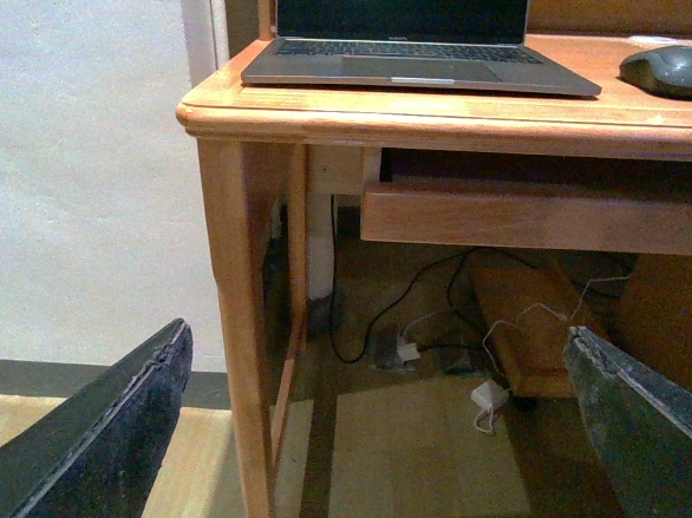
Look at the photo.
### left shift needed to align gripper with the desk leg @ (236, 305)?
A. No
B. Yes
B

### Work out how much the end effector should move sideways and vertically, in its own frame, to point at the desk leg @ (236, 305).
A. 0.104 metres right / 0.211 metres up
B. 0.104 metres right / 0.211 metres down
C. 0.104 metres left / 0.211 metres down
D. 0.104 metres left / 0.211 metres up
C

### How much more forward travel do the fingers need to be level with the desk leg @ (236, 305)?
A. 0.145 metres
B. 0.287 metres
B

